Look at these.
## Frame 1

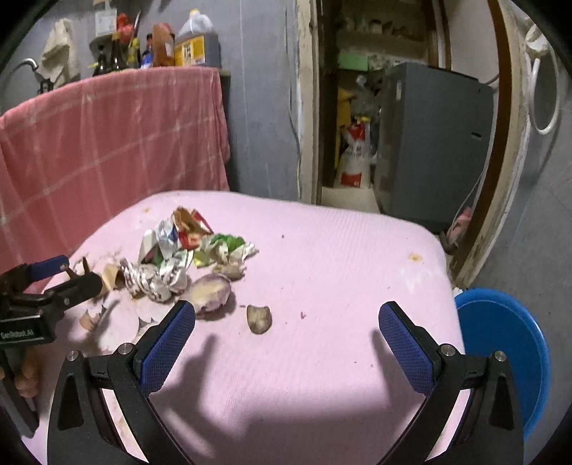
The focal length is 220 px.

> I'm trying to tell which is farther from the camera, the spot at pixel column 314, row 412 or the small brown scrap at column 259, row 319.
the small brown scrap at column 259, row 319
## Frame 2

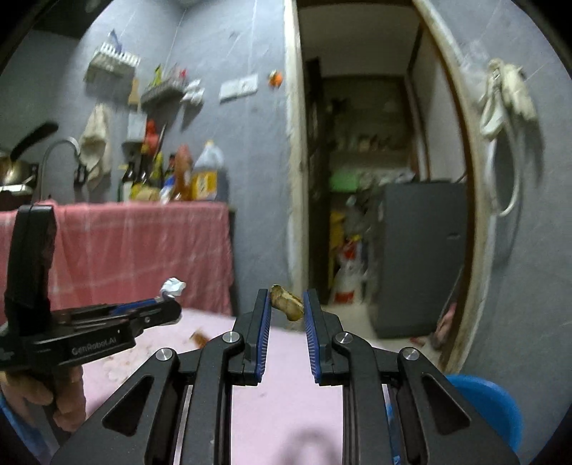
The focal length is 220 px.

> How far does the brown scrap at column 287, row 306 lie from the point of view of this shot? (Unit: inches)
4.7 inches
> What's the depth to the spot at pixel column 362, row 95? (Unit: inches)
67.3 inches
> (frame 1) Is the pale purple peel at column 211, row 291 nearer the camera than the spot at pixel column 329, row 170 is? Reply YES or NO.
YES
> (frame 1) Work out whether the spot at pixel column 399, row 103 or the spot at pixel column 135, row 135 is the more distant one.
the spot at pixel column 399, row 103
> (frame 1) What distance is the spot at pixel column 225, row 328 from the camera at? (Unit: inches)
5.5 inches
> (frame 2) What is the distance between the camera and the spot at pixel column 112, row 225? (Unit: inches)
13.0 inches
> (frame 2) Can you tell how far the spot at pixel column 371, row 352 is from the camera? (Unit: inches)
2.6 inches
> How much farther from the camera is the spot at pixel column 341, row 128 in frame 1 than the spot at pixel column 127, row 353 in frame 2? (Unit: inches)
42.8 inches
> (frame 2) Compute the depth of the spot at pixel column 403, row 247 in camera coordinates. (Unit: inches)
38.0 inches
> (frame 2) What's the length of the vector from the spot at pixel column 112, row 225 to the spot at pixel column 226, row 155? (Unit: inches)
22.0 inches
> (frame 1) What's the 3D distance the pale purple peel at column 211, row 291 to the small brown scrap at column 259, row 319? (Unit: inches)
1.5 inches
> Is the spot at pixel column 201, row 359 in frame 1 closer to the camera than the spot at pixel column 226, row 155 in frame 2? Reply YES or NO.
YES
